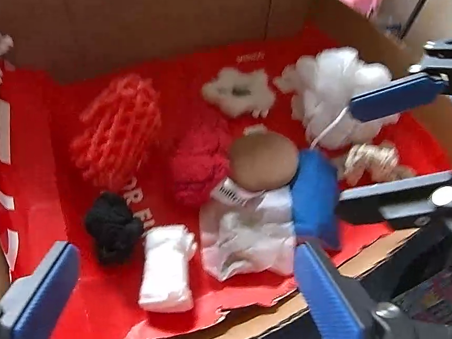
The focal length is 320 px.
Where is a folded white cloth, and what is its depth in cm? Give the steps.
Location: (167, 267)
Opposite edges: (143, 267), (188, 270)
Apparent span = √((188 − 143)² + (270 − 267)²) = 45 px
True span ≈ 2.4 cm
Depth = focal length × true span ÷ apparent span = 320 × 2.4 ÷ 45 = 17.1 cm
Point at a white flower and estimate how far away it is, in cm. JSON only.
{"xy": [238, 92], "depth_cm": 26.6}
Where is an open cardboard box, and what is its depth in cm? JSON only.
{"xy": [133, 5], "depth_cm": 24.7}
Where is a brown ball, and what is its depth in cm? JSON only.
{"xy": [264, 160], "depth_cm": 21.0}
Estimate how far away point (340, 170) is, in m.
0.224
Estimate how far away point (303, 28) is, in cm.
33.4
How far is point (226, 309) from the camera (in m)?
0.151
